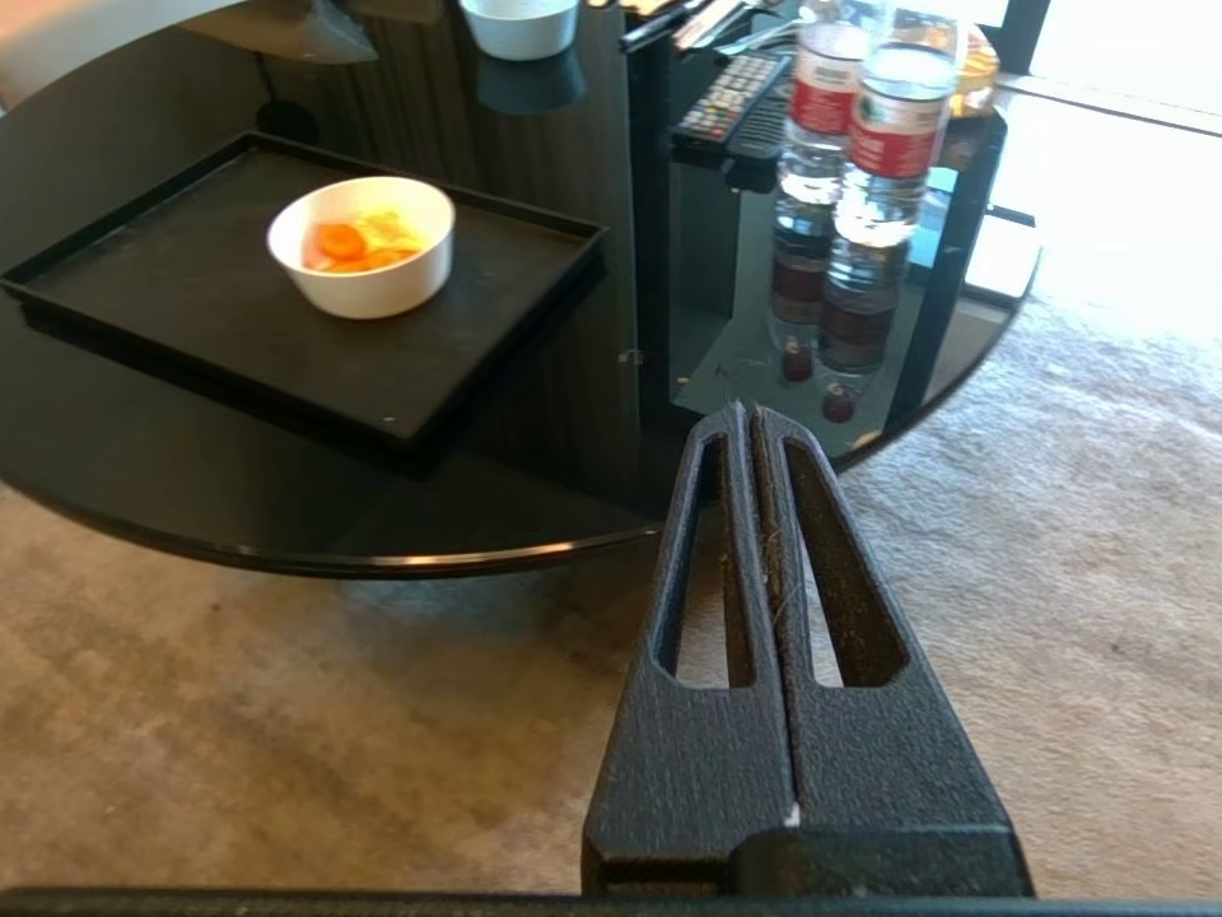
Q1. What's the grasp width for the white dish at <373, 294>? In inches, please.
A1. 4.7 in

